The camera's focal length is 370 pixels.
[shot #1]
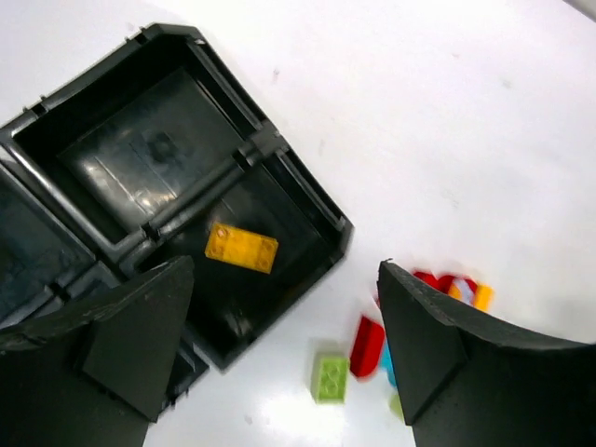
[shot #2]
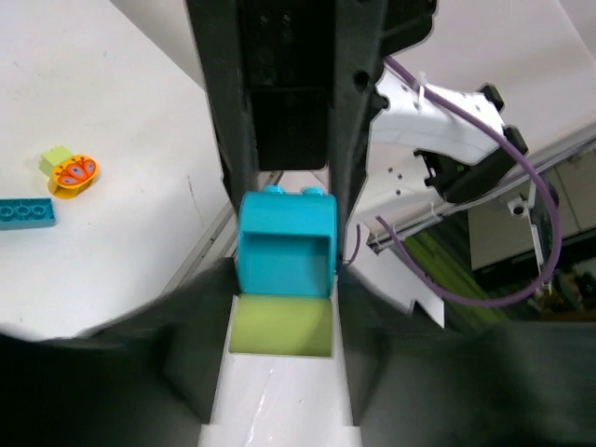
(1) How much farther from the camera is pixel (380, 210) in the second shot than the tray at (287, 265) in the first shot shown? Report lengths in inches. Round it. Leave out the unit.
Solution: 6
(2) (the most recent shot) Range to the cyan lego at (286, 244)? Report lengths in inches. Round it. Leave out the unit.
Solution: 5
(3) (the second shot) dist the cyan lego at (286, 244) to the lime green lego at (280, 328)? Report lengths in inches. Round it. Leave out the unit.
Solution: 1
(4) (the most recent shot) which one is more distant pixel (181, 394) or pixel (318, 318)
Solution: pixel (318, 318)
